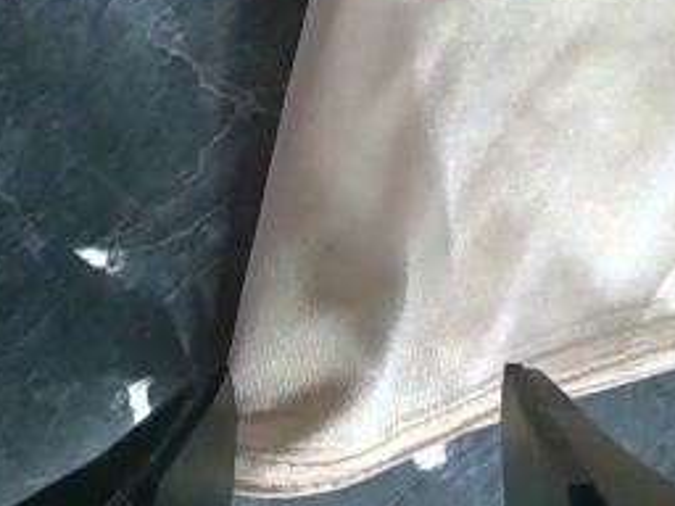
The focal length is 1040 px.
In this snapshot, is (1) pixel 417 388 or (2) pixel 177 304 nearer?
(2) pixel 177 304

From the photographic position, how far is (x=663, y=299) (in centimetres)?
22.8

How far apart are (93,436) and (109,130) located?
4.7cm

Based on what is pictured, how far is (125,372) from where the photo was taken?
0.491ft

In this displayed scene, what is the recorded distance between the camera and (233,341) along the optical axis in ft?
0.523

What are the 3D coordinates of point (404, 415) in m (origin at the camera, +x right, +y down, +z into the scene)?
(0.012, 0.029, 0.184)

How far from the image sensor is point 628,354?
22.9 centimetres

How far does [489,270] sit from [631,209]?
0.128ft

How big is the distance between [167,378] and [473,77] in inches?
2.59

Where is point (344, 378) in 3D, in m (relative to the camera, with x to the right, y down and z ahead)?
(0.001, 0.021, 0.172)

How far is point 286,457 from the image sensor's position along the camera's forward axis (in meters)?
0.172

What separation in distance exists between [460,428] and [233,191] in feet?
0.255

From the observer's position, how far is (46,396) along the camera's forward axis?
0.143 m

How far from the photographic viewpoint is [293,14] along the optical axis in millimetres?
139

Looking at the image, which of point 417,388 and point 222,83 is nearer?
point 222,83

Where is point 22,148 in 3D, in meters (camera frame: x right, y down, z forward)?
(-0.037, -0.012, 0.124)

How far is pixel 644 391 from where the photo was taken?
252mm

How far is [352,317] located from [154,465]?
0.067 metres

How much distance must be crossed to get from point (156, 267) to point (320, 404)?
0.042 metres

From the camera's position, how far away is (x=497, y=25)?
159 millimetres
